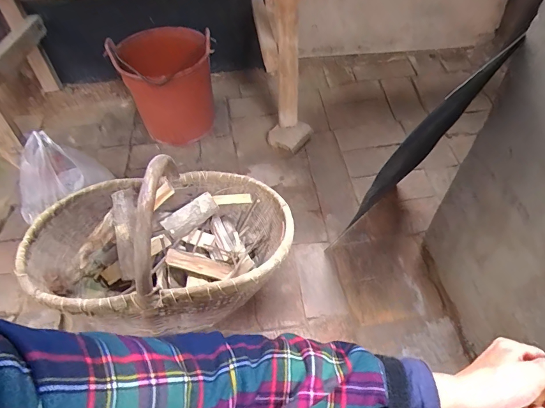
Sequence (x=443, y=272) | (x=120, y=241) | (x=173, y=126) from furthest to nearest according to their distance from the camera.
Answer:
(x=173, y=126), (x=443, y=272), (x=120, y=241)

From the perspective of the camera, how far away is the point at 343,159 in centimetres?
123.3

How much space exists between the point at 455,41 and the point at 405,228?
95.4 cm

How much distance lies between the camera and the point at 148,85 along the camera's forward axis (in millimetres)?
1092

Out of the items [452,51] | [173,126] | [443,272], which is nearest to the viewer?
[443,272]

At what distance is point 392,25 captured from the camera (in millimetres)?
1493

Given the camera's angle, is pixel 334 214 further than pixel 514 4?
No

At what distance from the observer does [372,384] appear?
30.8 centimetres

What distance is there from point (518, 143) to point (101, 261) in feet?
3.070

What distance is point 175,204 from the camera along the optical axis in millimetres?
968

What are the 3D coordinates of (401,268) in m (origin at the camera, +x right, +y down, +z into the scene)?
(0.343, 0.172, 0.973)

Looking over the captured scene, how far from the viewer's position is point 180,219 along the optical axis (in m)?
0.888

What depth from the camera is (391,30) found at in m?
1.512

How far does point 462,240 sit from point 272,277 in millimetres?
463

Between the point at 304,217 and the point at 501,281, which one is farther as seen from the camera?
the point at 304,217

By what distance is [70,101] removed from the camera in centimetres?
141.5

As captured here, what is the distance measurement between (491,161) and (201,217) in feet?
2.106

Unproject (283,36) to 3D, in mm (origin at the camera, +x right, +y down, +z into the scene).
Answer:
(31, -468, 1024)

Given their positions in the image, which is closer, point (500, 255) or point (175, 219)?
point (500, 255)

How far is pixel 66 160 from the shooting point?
110.3cm

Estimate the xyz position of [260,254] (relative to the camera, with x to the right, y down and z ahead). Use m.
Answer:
(-0.031, 0.126, 0.922)

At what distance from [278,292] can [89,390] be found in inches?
28.62

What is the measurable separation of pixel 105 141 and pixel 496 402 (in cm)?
139.2
